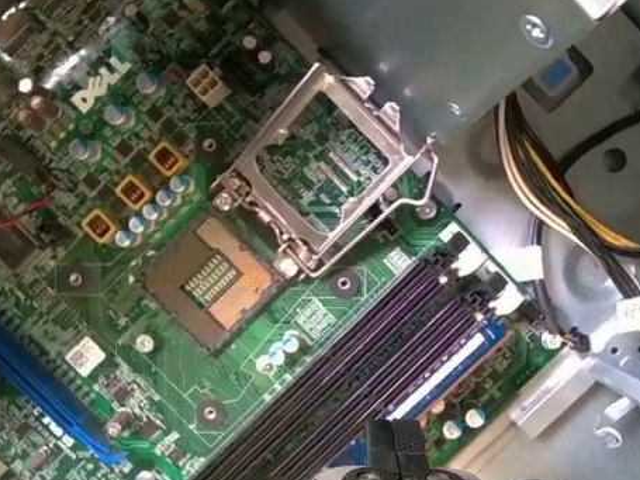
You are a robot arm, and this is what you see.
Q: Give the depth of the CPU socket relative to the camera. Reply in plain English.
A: Roughly 22.0cm from the viewpoint.
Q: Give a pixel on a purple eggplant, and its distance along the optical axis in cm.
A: I don't see the purple eggplant anywhere in the frame.
